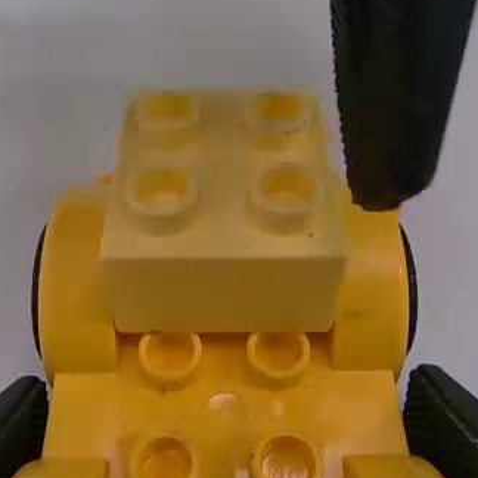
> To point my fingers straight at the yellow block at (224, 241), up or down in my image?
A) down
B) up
B) up
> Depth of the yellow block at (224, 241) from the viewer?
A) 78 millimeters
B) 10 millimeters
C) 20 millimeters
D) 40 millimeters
A) 78 millimeters
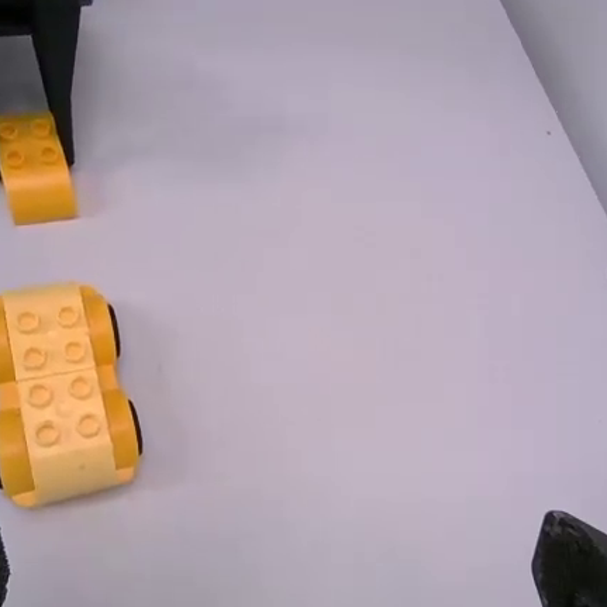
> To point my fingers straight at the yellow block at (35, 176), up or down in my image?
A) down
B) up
B) up
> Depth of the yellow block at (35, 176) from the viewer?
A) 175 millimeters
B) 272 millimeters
B) 272 millimeters
